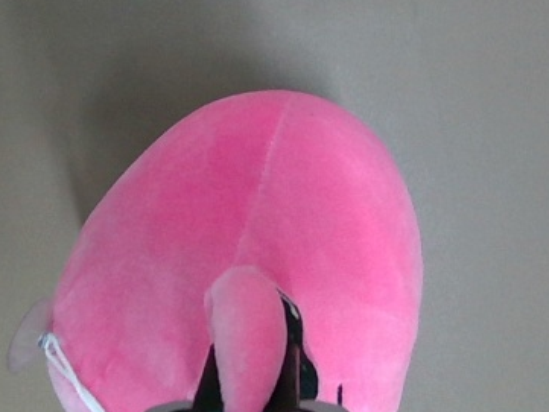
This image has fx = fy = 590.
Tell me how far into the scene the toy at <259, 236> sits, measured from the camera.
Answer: Around 185 millimetres
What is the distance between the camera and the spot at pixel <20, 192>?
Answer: Around 356 millimetres
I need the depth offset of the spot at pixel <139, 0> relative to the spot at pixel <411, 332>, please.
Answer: Around 135 millimetres
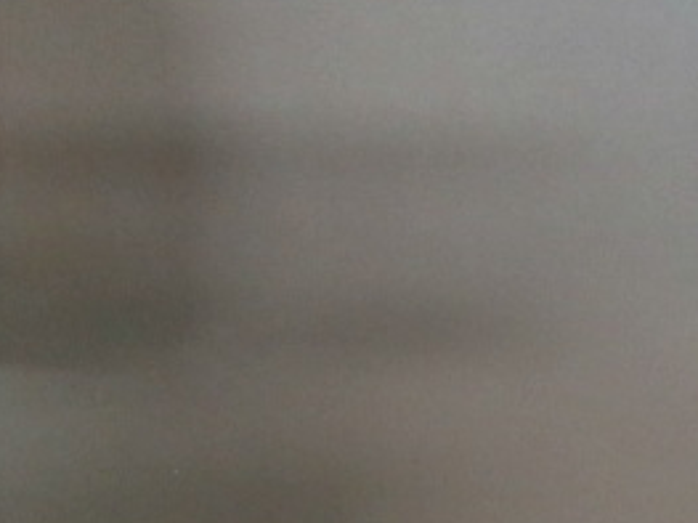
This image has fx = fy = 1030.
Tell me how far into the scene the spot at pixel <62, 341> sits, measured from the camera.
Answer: Around 690 millimetres
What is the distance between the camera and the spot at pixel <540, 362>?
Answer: Around 616 millimetres
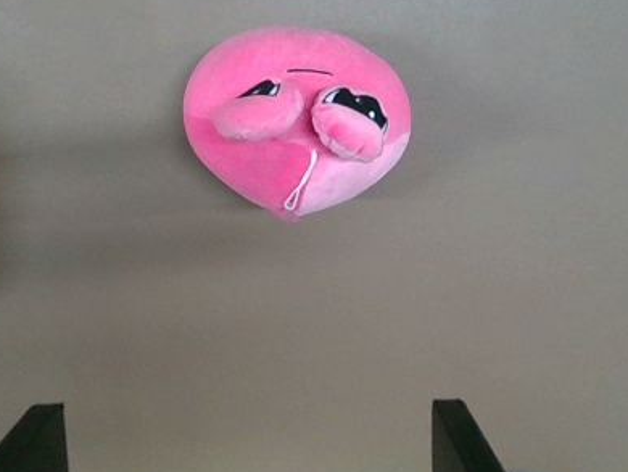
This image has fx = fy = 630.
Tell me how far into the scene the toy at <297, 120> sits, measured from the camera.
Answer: Around 434 millimetres
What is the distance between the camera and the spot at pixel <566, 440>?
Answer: Around 699 millimetres
